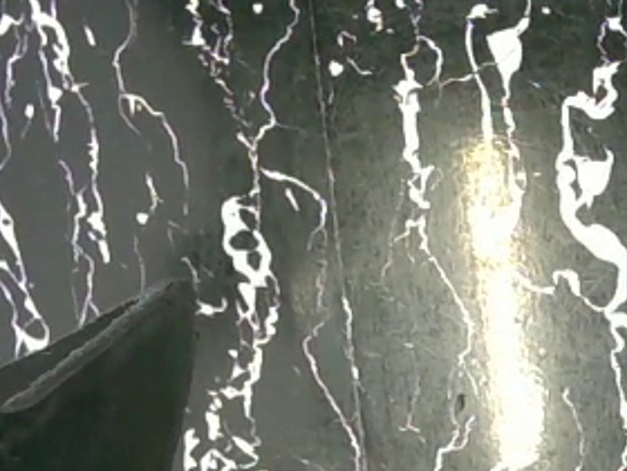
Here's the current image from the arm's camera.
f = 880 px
What's the depth of the point at (625, 216) in this frame? A rough figure will do. Use a full sentence. Answer: The point at (625, 216) appears at a camera distance of 334 millimetres.
How far apart are the point at (390, 131) and the point at (189, 59) in real space, point to point? A rough figure will do. Use a full sentence. Answer: Going straight from the point at (390, 131) to the point at (189, 59) covers 112 millimetres.
How far is the point at (390, 131) from me, looking through this camera? A rough figure will do. Use a full sentence. Answer: The camera depth at the point at (390, 131) is 381 millimetres.
Compute the depth of the point at (249, 297) in camera coordinates. A rough figure will do. Use a full sentence. Answer: From the lens, the point at (249, 297) is about 437 millimetres away.
Need to know the nearer one: the point at (189, 59) or the point at (531, 236). Use a full sentence. Answer: In this photo, of the point at (189, 59) and the point at (531, 236), the one closer to the camera is the point at (531, 236).
Give me the depth of the point at (377, 137). A rough figure will do. Use a full sentence. Answer: In camera coordinates, the point at (377, 137) has a depth of 385 millimetres.
Compute the depth of the point at (325, 389) in camera coordinates. A rough figure will do. Use a full sentence. Answer: Along the camera's viewing axis, the point at (325, 389) is 423 millimetres out.
Q: distance between the point at (377, 137) and the point at (249, 297)? A rough figure will do. Use a full sentence. Answer: The point at (377, 137) and the point at (249, 297) sit about 106 millimetres from each other.
